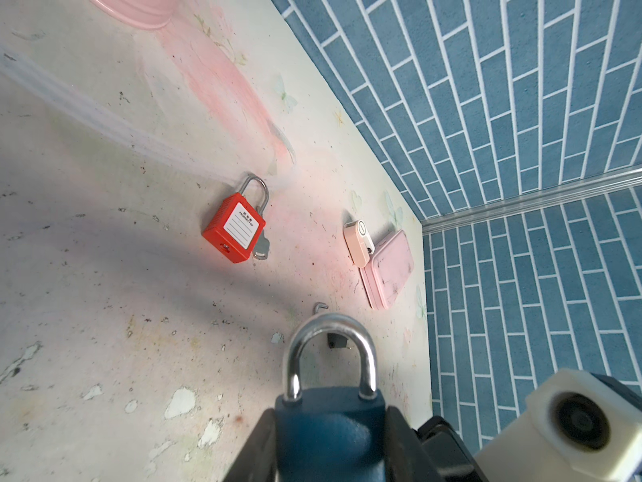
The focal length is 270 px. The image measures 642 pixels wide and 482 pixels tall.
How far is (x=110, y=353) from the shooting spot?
16.7 cm

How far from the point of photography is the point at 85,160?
182 mm

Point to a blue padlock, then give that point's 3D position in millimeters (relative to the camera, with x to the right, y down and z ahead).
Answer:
(328,425), at (2, 54, 80)

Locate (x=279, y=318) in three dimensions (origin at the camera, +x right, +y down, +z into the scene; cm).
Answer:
(-4.4, 7.8, 28.4)

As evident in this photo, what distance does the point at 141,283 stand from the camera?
190 mm

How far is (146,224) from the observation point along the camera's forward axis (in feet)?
0.66

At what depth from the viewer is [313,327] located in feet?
0.28

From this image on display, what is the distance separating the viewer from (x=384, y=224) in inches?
22.72

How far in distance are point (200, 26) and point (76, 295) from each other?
0.26m

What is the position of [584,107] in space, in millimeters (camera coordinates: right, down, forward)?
(485, -226, 504)

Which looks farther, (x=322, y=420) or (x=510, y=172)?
(x=510, y=172)

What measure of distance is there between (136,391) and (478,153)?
70.7cm

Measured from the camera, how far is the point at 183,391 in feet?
0.64

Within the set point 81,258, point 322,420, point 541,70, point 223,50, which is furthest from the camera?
point 541,70

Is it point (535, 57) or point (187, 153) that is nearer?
point (187, 153)

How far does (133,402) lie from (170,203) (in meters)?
0.13

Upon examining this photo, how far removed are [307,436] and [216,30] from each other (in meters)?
0.35

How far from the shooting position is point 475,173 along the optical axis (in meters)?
0.67
